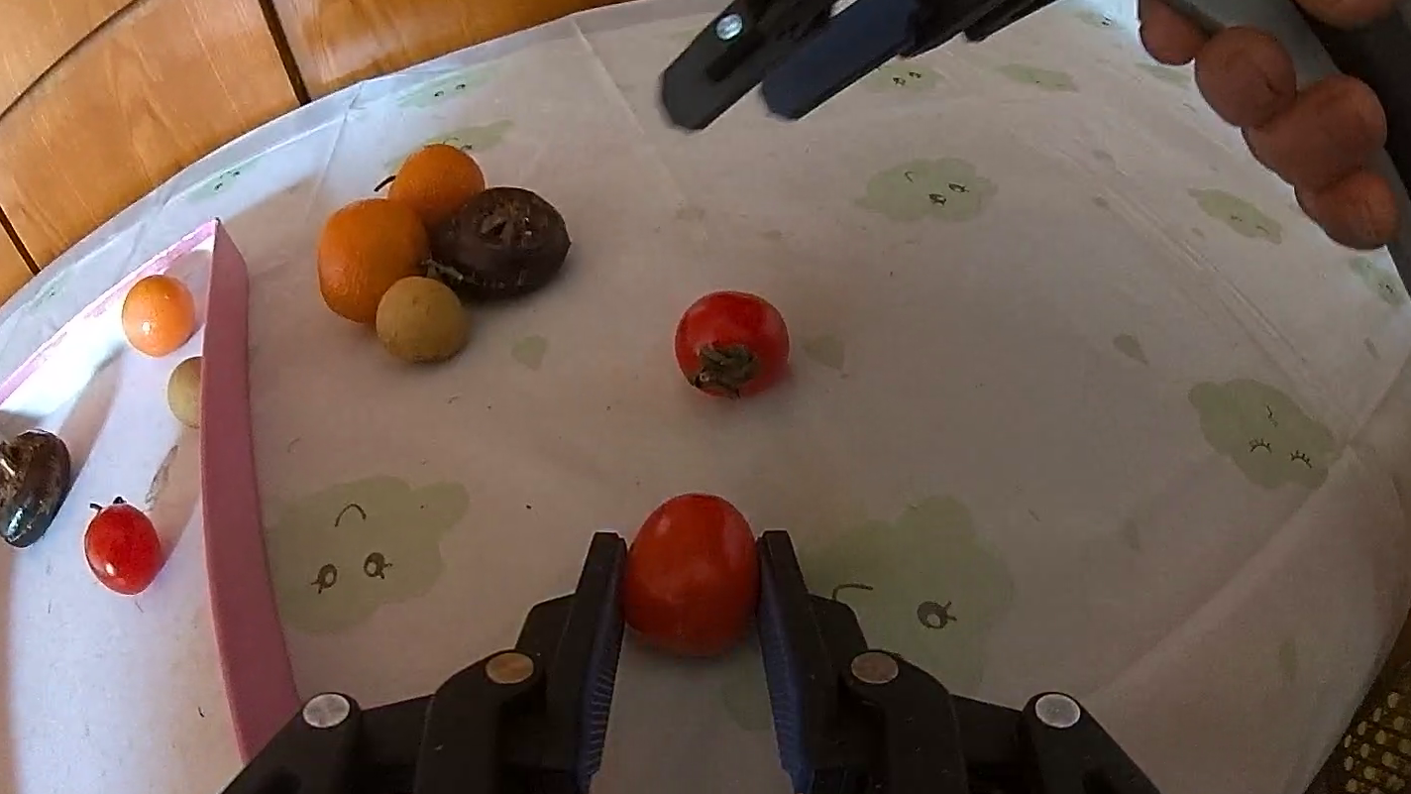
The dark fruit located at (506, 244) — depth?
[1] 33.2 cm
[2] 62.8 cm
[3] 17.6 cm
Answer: 3
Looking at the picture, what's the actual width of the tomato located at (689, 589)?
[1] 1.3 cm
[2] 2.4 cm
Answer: 2
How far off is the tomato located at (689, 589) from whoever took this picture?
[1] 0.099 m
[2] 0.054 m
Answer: 1
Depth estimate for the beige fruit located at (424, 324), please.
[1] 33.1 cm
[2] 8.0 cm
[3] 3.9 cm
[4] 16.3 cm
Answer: 4
